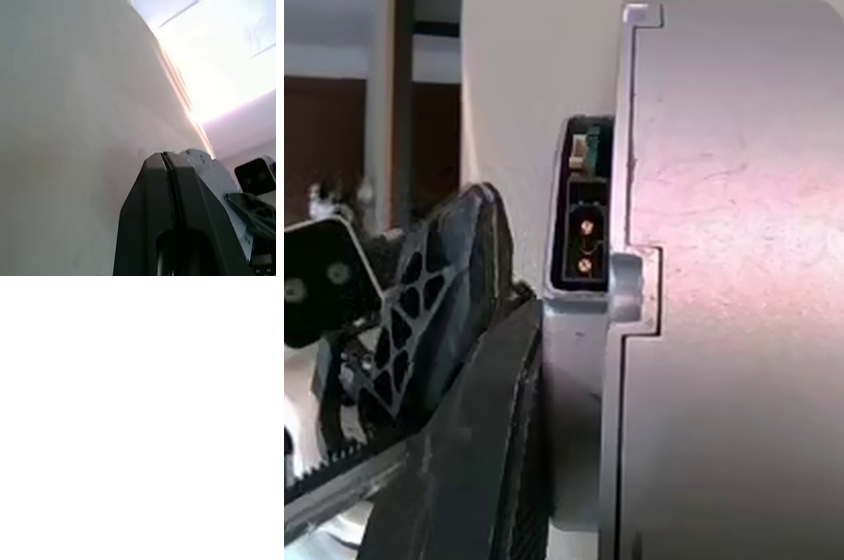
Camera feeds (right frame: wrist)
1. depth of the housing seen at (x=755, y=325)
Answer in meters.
About 0.070 meters
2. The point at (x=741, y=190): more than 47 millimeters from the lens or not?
Yes
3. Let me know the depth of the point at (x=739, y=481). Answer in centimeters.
About 6.9 centimeters
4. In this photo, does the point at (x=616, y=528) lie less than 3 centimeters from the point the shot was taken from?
No
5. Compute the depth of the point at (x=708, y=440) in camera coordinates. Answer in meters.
About 0.069 meters
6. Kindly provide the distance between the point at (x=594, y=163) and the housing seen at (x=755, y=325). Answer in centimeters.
About 3.5 centimeters
